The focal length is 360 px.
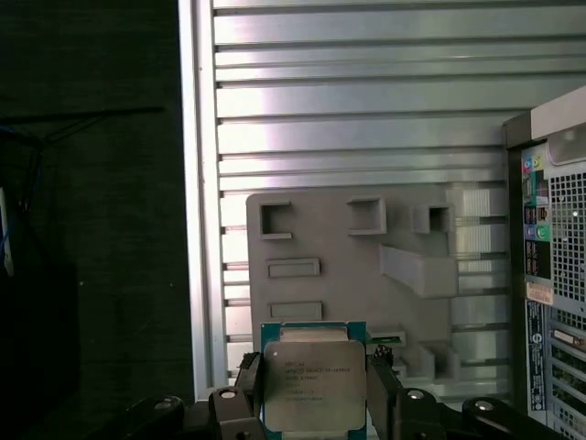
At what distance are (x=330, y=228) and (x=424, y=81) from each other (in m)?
0.192

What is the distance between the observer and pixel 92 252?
3.994 feet

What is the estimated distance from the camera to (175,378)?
4.009ft

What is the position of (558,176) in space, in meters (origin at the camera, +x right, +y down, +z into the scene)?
(0.245, -0.045, 0.330)

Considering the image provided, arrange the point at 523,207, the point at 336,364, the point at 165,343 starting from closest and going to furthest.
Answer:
the point at 336,364 < the point at 523,207 < the point at 165,343

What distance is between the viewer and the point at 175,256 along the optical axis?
1217mm

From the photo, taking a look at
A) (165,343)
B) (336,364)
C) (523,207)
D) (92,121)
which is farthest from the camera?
(165,343)

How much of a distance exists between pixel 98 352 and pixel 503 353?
1245 mm

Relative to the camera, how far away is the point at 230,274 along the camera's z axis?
1.305ft

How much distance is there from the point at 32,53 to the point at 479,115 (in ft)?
4.700

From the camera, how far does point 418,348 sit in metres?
0.384

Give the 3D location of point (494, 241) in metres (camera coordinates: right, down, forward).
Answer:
(0.225, 0.018, 0.399)

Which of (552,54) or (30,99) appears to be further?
(30,99)

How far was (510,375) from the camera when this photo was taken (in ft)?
1.313

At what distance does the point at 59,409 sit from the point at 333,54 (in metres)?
1.444

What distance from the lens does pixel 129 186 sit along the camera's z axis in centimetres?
121.3

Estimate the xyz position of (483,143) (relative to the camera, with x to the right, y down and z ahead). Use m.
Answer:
(0.211, -0.090, 0.397)

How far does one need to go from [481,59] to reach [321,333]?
38.3 cm

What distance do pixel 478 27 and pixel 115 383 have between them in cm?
137.9

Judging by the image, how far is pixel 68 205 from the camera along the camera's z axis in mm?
1217

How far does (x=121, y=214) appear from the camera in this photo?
121.5 cm

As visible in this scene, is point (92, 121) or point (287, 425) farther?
point (92, 121)

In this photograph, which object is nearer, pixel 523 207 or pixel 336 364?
pixel 336 364
